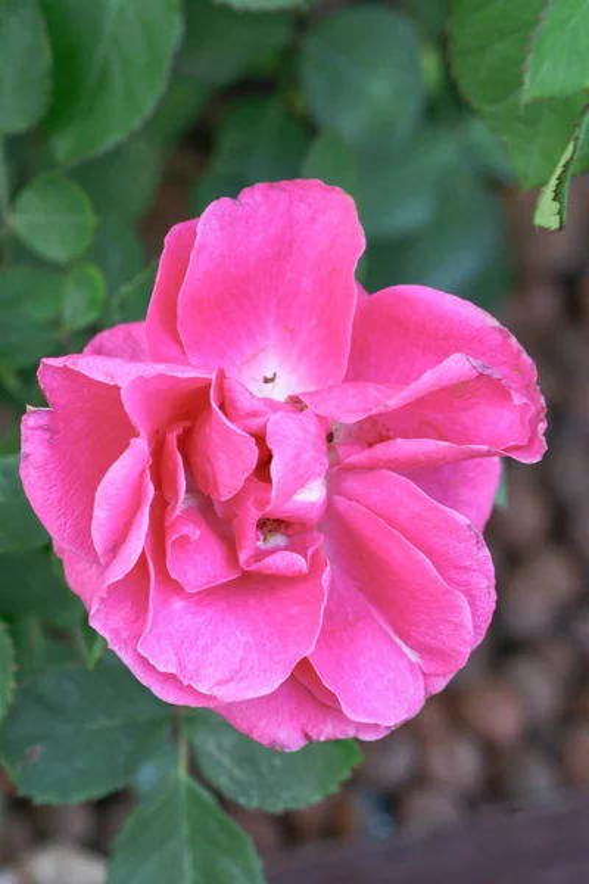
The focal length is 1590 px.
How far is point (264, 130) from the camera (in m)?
0.403
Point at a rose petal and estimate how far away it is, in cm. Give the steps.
Location: (438, 410)
Edges: (302, 398), (538, 416)
Apparent span = sqrt((538 - 302)^2 + (416 - 398)^2) = 237 px
Actual span ≈ 3.3 cm
Depth = focal length * actual span / apparent span = 1590 * 3.3 / 237 = 22.1 cm
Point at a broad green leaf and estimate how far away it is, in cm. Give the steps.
Location: (268, 766)
Edges: (196, 753), (346, 778)
Apparent span = sqrt((346 - 196)^2 + (778 - 753)^2) = 152 px
Actual span ≈ 2.7 cm
Depth = focal length * actual span / apparent span = 1590 * 2.7 / 152 = 28.2 cm
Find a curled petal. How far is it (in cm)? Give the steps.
Location: (234, 629)
Edges: (139, 647), (321, 615)
Apparent span = sqrt((321 - 139)^2 + (647 - 615)^2) = 185 px
Actual span ≈ 2.5 cm
Depth = focal length * actual span / apparent span = 1590 * 2.5 / 185 = 21.5 cm
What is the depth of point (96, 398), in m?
0.216
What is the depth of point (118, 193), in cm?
40.3
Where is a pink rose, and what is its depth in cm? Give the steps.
Location: (283, 473)
Edges: (270, 186), (296, 747)
Apparent span = sqrt((296 - 270)^2 + (747 - 186)^2) = 562 px
Actual span ≈ 7.9 cm
Depth = focal length * actual span / apparent span = 1590 * 7.9 / 562 = 22.4 cm
